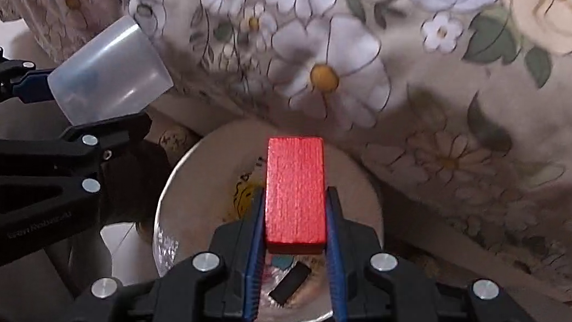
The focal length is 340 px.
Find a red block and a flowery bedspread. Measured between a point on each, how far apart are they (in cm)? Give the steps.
Red block: at (295, 225), depth: about 10.5 cm
Flowery bedspread: at (469, 20), depth: about 15.7 cm
Difference in the image plane: about 12.7 cm
Depth difference = 15.7 - 10.5 = 5.2 cm
Straight-line distance = sqrt(difference in the image plane^2 + depth difference^2) = sqrt(12.7^2 + 5.2^2) = 13.7 cm
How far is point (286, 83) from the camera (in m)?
0.227
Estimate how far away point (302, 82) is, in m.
0.219
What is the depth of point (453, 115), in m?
0.171
